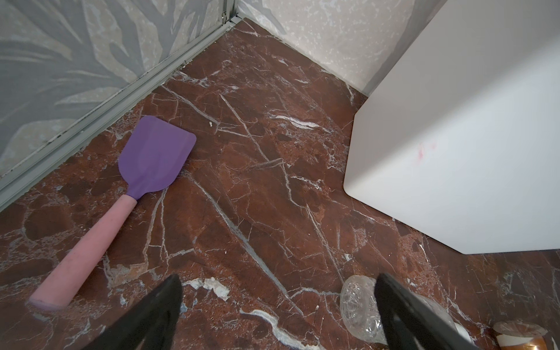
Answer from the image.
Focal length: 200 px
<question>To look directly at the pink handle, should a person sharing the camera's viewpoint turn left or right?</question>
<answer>Left</answer>
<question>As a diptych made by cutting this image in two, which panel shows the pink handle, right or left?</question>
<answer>Left</answer>
